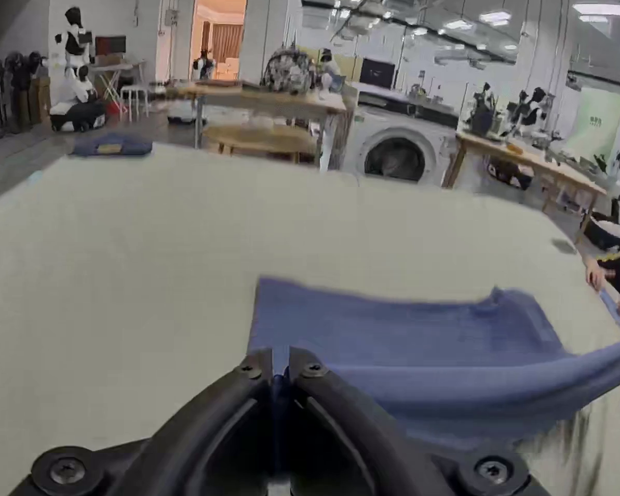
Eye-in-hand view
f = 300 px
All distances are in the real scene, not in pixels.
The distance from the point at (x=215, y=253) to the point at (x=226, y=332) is 18 centimetres.
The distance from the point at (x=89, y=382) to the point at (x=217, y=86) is 159 centimetres.
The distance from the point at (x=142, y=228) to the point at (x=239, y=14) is 651 centimetres.
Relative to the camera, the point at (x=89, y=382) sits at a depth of 27 centimetres.
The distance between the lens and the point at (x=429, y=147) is 147 centimetres.
